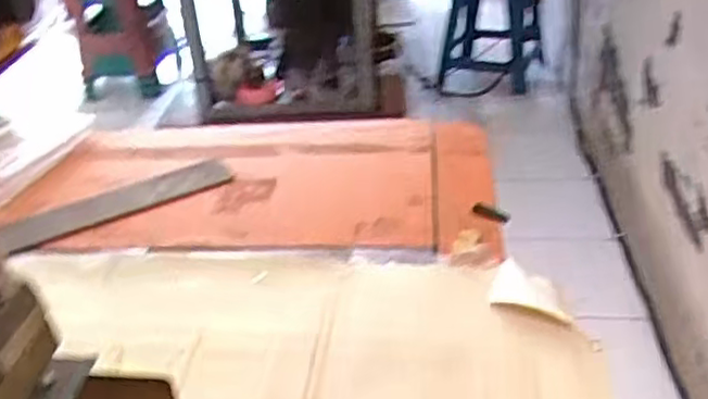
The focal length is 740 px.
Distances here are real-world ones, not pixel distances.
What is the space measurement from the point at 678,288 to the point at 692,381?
17.7 centimetres

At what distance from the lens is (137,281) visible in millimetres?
560

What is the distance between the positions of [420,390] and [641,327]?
1.342 m

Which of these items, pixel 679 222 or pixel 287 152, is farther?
pixel 679 222

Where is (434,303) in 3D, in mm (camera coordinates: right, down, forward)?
(55, 72, 515)

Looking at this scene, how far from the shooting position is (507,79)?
9.454ft

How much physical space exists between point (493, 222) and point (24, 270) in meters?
0.383

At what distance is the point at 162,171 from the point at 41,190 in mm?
123

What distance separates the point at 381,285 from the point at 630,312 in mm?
1315

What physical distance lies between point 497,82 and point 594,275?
1.248 metres

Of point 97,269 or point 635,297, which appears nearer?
point 97,269

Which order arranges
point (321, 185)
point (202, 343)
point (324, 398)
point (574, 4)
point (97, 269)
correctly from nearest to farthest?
point (324, 398) → point (202, 343) → point (97, 269) → point (321, 185) → point (574, 4)

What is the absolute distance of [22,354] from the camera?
287 millimetres

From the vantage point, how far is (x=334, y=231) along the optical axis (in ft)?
1.966

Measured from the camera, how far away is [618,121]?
2009mm

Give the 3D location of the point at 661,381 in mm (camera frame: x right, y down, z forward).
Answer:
(610, 361, 1524)

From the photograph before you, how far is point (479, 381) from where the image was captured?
0.453m

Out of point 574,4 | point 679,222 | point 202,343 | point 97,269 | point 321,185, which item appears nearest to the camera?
point 202,343

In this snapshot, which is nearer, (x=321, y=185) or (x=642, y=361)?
(x=321, y=185)

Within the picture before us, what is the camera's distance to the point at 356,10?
7.926ft

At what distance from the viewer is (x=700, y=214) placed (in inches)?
55.01

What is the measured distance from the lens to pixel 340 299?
1.706 feet

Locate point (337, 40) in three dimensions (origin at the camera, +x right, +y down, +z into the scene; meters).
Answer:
(-0.064, -0.574, 2.650)
